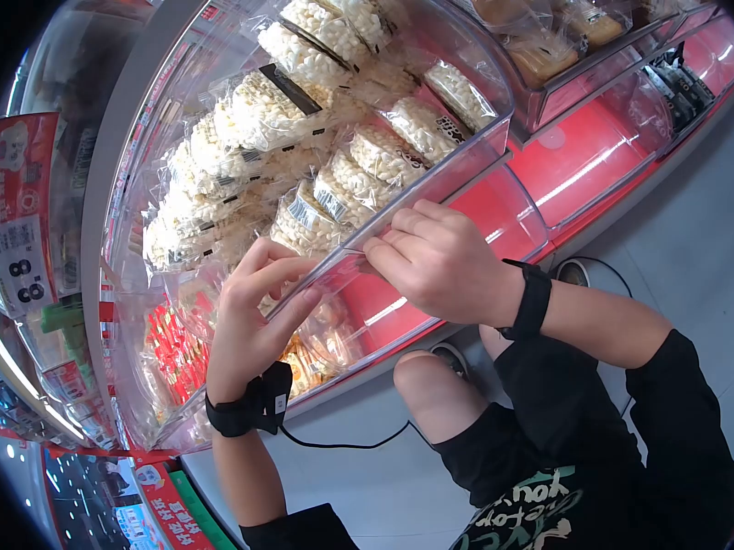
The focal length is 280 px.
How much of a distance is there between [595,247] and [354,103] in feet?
2.199

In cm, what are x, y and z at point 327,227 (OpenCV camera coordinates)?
(-3.2, -3.8, 22.2)

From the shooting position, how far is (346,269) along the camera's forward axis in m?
0.229

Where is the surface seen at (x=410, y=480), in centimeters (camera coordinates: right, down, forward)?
(15.7, 83.6, 91.1)

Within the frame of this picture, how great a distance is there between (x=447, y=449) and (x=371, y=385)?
508mm

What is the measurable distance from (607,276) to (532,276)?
23.06 inches

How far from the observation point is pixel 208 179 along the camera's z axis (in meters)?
0.200

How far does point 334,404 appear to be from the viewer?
0.907 metres

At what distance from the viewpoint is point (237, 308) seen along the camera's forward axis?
0.604ft

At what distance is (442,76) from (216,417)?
12.47 inches

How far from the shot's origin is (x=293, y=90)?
0.575 ft

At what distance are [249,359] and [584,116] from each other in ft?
1.841

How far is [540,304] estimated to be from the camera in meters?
0.182

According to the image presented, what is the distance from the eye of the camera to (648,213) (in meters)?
0.448

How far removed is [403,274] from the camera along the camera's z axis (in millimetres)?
176

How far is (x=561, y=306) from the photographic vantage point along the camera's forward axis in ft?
0.588

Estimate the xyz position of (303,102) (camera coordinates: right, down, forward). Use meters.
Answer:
(-0.049, -0.126, 0.174)
